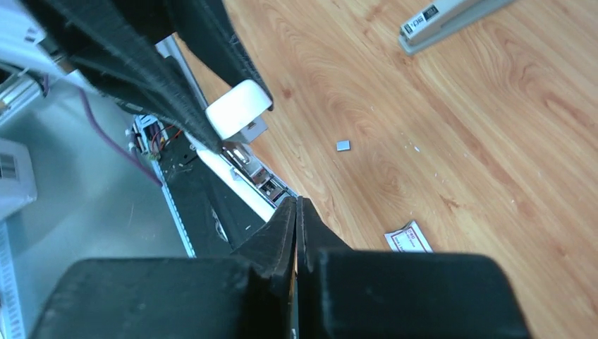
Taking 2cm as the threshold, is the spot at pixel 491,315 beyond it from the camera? Yes.
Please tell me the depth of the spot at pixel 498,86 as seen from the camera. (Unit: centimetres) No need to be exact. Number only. 36
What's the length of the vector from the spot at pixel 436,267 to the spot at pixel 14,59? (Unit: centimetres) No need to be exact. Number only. 47
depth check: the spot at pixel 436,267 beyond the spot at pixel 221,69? No.
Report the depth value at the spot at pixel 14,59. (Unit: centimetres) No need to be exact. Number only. 34
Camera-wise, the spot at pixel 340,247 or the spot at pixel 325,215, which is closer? spot at pixel 340,247
